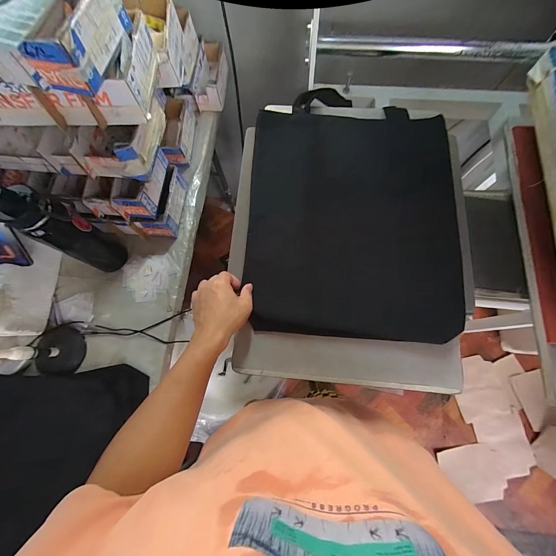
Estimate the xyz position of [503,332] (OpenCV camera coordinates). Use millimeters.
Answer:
(1107, 269, 1300)

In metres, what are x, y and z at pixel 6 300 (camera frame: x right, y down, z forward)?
(-0.541, 0.045, 0.528)

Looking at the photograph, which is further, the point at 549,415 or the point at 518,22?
the point at 549,415

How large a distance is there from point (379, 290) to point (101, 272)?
64.1 cm

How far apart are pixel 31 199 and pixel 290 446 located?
518mm

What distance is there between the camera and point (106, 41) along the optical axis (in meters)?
0.376

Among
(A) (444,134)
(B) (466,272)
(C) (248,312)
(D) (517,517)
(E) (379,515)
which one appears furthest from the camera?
(D) (517,517)

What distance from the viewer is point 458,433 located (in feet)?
4.036

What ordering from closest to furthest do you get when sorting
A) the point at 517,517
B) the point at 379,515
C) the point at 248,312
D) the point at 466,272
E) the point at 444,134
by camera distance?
the point at 379,515
the point at 248,312
the point at 466,272
the point at 444,134
the point at 517,517

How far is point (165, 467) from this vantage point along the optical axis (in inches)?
12.16

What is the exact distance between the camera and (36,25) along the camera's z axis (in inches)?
11.96

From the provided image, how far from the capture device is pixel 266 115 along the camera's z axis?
0.589 m

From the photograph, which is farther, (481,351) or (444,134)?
(481,351)

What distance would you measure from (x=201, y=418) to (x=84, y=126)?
36.64 inches

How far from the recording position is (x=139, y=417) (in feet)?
1.060

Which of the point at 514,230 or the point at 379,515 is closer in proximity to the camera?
the point at 379,515

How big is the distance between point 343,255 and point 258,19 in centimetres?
71.4

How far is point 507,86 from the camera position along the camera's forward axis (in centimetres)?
77.6

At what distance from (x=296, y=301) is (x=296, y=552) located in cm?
35.4

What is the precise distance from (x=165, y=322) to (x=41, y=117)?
1.435 feet

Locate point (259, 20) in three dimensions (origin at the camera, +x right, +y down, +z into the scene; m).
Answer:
(-0.049, -0.699, 0.716)

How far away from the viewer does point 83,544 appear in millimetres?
203

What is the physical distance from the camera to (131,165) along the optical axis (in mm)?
486
